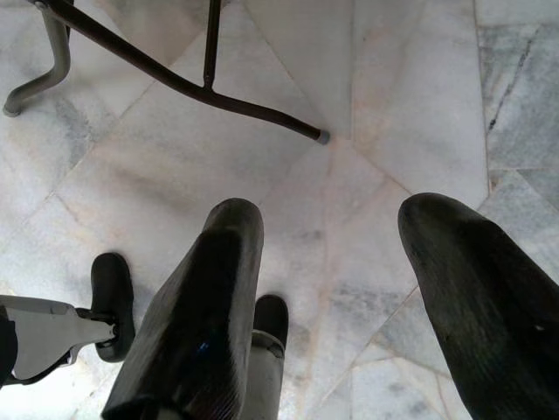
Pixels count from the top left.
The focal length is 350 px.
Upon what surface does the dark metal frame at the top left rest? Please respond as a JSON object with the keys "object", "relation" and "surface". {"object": "dark metal frame", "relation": "on", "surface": "marble floor"}
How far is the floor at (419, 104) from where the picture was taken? 0.671 m
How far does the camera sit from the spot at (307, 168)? 0.662 m
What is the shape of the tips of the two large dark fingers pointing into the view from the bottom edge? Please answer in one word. Rounded
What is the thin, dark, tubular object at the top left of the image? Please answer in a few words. Metal legs of a piece of furniture
